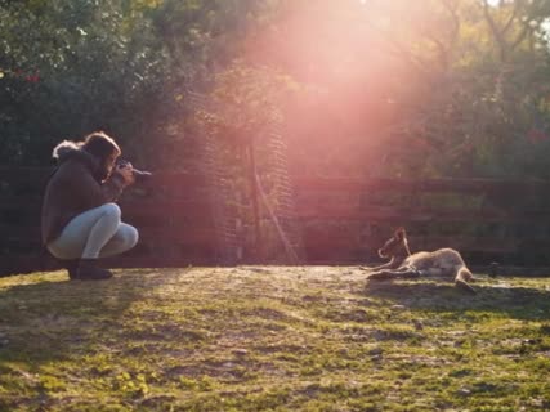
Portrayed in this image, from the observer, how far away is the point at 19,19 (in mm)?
15402

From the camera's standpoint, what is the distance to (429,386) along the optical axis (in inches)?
249

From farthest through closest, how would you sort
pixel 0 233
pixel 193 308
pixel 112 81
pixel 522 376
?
pixel 112 81 → pixel 0 233 → pixel 193 308 → pixel 522 376

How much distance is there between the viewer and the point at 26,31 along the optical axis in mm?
15379

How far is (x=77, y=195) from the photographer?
29.5 ft

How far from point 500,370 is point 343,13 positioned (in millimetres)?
19688

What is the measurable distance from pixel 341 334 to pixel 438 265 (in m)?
3.27

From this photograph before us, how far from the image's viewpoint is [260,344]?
7136 mm

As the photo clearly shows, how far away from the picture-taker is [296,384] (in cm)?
628

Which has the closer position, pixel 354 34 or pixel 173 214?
pixel 173 214

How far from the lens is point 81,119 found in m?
15.6

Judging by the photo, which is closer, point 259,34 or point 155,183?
point 155,183

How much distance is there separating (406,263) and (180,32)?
46.8 feet

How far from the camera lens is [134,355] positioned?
6.75 m

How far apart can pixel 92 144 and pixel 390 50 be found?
17.1 m

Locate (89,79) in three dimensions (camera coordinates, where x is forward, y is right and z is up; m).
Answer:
(16.08, -3.13, 2.14)

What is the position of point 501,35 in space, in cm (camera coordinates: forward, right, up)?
(2820, 667, 502)

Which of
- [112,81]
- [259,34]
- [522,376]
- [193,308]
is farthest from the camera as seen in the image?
[259,34]

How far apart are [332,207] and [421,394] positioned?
8.61 meters

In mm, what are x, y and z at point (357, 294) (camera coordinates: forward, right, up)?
(9070, 781, -836)

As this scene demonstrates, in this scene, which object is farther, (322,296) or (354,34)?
(354,34)

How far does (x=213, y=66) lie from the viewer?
2218 cm

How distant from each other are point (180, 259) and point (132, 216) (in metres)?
0.98
